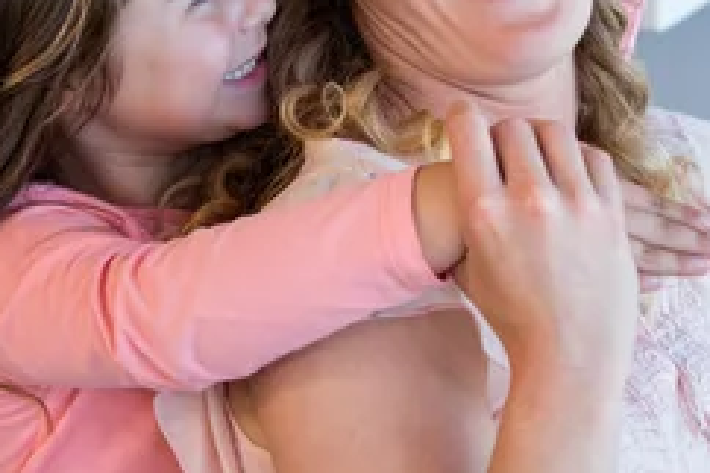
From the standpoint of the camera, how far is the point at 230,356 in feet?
4.21

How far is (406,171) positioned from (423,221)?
0.12ft

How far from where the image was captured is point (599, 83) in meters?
1.51

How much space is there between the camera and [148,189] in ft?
4.94

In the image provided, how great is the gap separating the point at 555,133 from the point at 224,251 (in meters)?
0.16

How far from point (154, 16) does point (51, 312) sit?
153mm

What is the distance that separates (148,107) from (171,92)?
0.05 feet

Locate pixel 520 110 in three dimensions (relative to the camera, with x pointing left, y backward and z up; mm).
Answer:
(-82, -1446, 63)

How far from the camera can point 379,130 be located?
1419 mm

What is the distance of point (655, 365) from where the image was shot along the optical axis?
4.74ft

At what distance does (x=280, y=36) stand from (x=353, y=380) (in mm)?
254

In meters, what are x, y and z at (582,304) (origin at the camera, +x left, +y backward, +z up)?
(-0.10, -1.23, -0.03)

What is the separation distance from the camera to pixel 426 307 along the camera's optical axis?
4.28ft

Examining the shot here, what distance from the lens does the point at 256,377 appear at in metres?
1.32

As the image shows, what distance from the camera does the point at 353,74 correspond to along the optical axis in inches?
57.2

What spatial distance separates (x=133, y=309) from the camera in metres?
1.33

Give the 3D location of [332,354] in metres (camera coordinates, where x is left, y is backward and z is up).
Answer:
(0.01, -1.29, -0.05)

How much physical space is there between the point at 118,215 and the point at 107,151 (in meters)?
0.05
